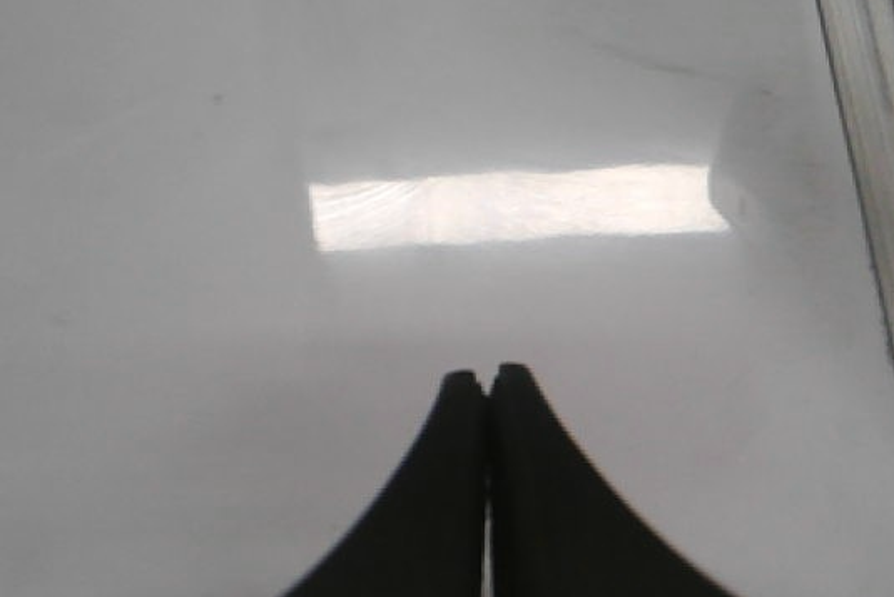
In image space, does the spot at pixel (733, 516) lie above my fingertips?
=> No
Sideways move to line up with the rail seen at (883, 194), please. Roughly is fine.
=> Right 10 cm
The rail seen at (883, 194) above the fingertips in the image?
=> Yes
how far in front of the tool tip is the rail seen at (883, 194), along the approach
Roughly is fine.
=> 9 cm
